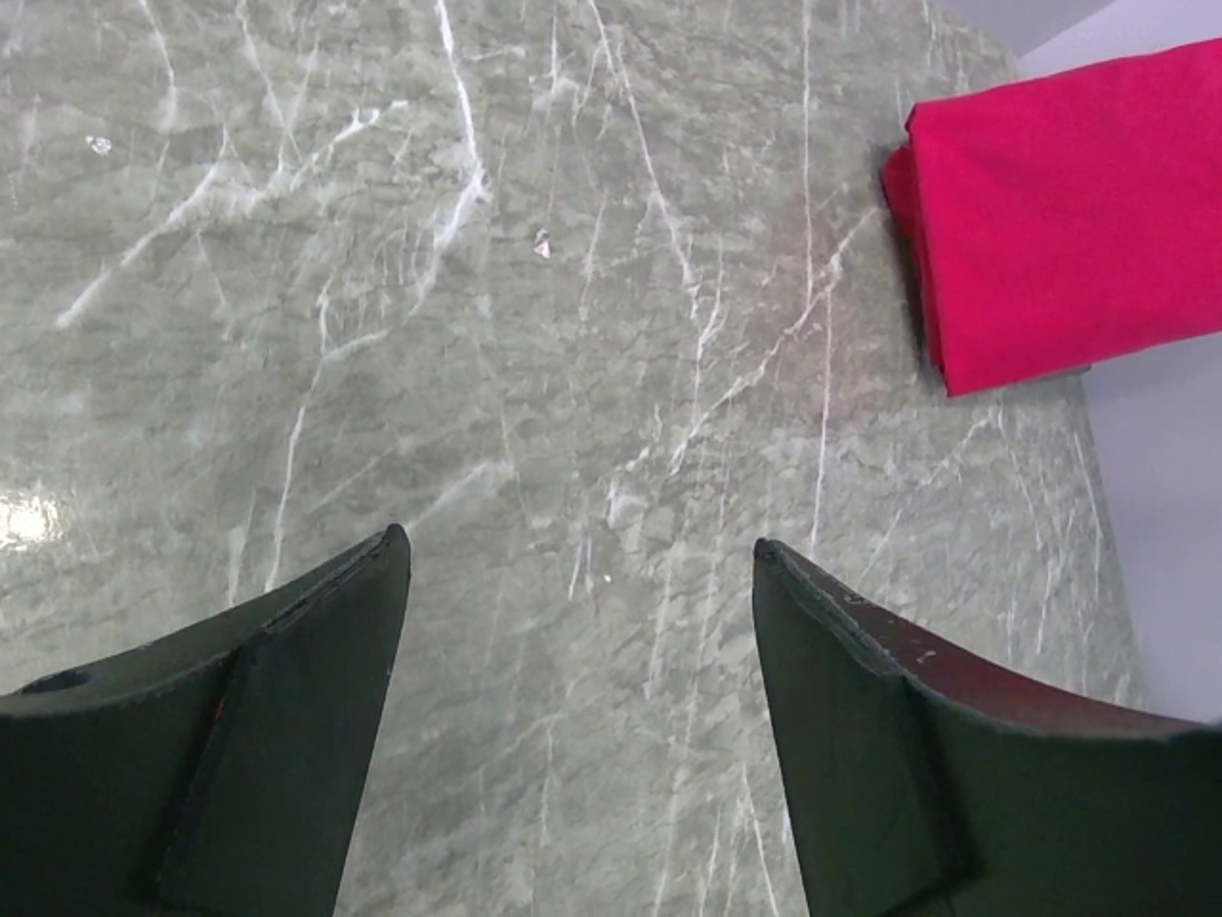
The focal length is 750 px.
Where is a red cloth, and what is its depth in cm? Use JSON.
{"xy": [1054, 201], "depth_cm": 46.8}
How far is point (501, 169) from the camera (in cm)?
35.1
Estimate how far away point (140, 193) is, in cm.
25.9
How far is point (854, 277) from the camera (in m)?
0.51
